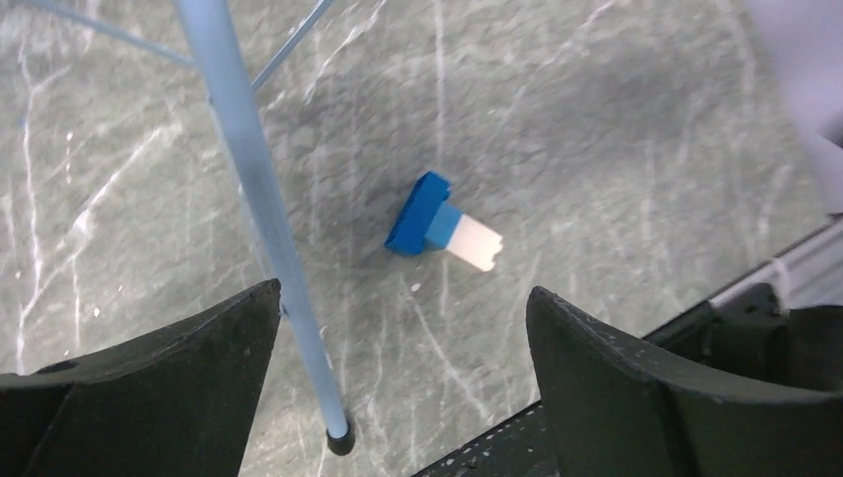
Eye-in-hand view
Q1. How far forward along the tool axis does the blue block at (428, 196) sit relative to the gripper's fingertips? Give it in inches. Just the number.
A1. 6.0

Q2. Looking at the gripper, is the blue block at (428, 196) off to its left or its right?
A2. right

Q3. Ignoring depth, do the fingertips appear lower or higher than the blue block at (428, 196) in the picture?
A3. lower

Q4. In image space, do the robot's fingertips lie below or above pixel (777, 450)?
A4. above

